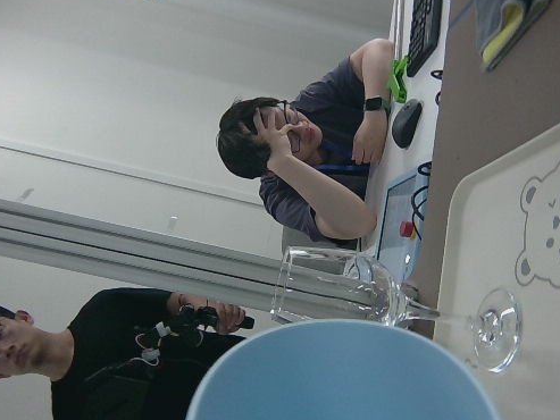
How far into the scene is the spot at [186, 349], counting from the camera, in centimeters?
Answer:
130.6 cm.
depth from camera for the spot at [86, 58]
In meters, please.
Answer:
2.657 m.
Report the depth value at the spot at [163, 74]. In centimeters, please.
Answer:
268.5 cm.
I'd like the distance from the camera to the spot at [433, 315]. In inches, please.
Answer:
20.2 in.
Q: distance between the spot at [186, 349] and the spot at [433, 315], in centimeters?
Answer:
91.0 cm.
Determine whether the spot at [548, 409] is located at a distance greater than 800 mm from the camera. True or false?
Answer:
False.
